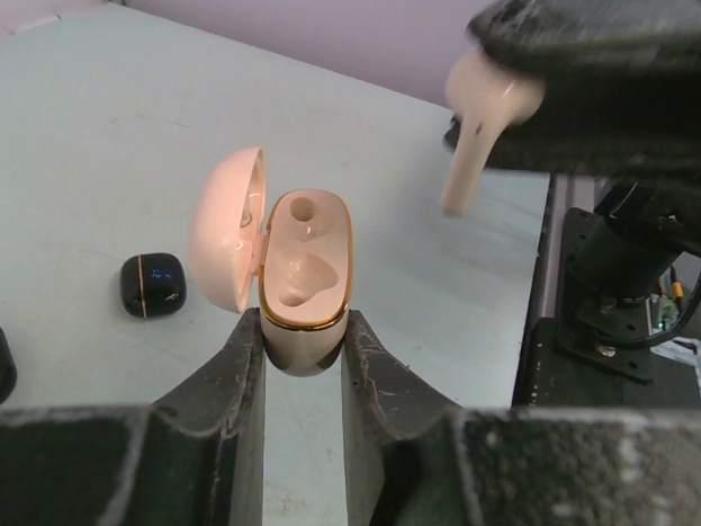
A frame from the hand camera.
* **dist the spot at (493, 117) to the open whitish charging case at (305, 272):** 0.055 m
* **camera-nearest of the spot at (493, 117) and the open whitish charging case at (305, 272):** the spot at (493, 117)
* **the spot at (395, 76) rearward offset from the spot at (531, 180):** 0.146 m
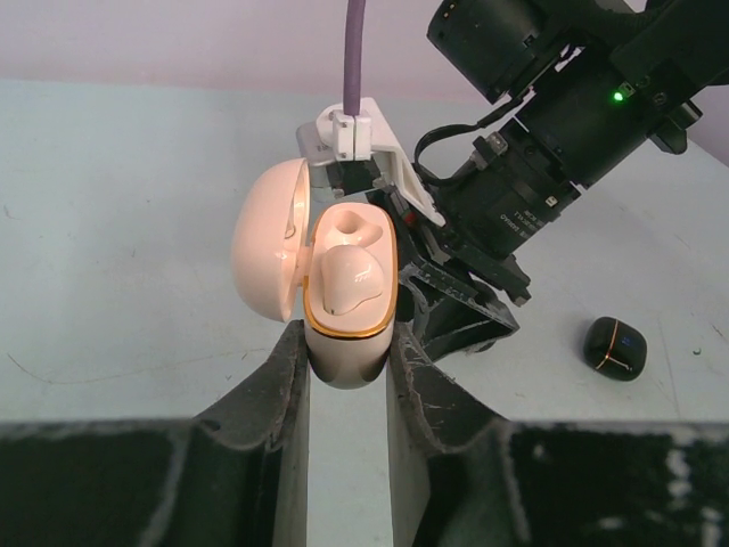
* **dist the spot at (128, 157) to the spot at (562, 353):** 0.421 m
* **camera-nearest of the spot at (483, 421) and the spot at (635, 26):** the spot at (483, 421)
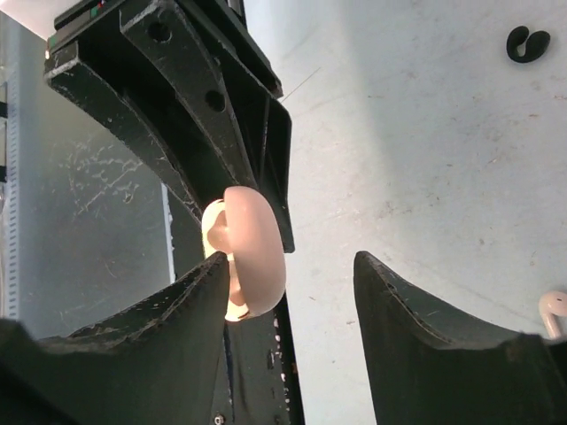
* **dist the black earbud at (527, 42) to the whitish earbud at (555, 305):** 0.176 m
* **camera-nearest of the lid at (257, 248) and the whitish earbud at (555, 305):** the lid
